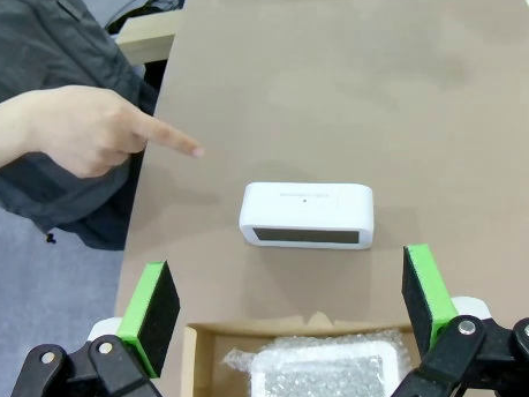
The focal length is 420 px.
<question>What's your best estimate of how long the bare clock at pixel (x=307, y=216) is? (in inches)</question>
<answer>About 5.2 in</answer>
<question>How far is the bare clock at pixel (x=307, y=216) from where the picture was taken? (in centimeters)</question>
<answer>About 40.2 cm</answer>
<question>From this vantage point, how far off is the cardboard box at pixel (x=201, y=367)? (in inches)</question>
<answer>About 13.7 in</answer>
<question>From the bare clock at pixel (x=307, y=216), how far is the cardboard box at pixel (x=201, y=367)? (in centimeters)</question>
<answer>About 17.8 cm</answer>
